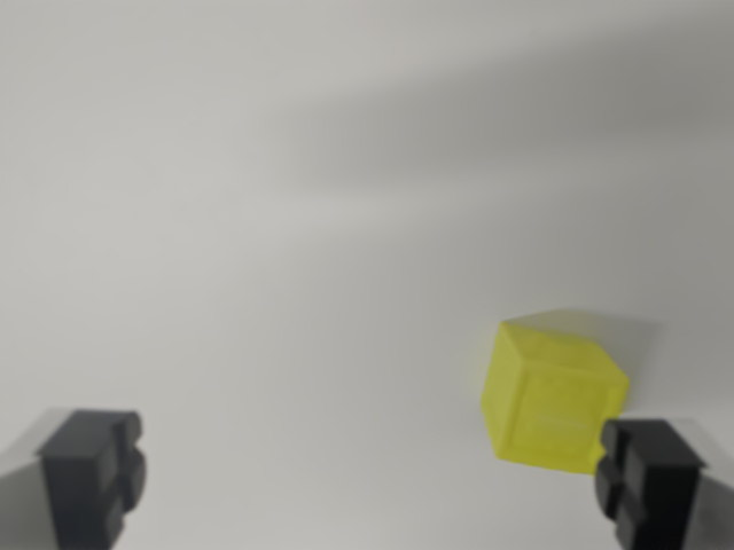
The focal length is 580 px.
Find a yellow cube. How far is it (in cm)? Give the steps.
Pixel: (554, 386)
Edge pixels: (485, 384), (618, 415)
Size in the image = sqrt((618 - 485)^2 + (415 - 384)^2) = 137 px
Actual size: about 7.2 cm
Distance from the camera = focal length * actual size / size in the image = 580 * 7.2 / 137 = 30.5 cm
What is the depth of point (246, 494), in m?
0.368
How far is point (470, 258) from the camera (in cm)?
32.3
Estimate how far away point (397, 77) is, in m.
0.298
